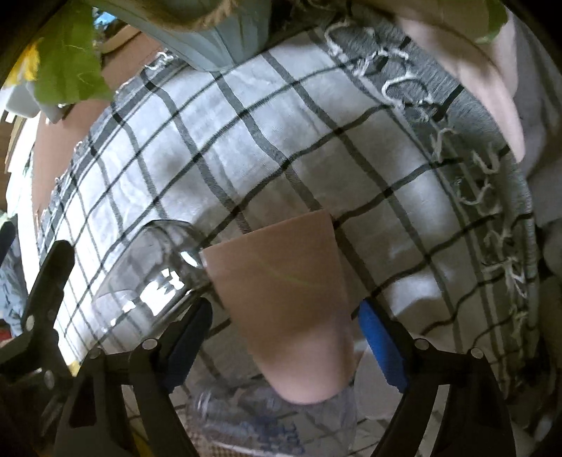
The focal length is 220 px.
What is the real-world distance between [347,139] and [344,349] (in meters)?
0.145

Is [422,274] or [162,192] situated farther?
[162,192]

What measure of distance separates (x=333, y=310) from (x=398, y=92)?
177mm

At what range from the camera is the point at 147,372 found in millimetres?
53

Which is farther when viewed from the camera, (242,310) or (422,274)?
(422,274)

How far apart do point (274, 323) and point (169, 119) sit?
0.199 meters

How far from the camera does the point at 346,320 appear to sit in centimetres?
10.5

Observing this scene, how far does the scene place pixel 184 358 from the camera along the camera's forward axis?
0.241 feet

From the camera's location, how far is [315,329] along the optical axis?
9.6cm

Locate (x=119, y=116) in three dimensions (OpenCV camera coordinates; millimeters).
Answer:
(-195, -149, 170)

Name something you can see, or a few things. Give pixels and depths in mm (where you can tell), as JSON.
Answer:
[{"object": "checked cloth", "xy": [246, 141], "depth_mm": 156}, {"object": "clear patterned cup", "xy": [267, 418]}, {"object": "pink cup", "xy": [281, 299], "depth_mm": 93}, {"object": "clear glass tumbler", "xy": [151, 278]}]

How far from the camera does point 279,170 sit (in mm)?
155

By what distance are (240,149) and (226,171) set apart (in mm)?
21

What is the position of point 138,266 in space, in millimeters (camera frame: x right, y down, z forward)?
(-83, 14, 104)

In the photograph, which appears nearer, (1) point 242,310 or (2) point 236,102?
(1) point 242,310

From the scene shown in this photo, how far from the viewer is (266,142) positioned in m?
0.155

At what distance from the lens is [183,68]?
6.33 inches

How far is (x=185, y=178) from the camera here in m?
0.162
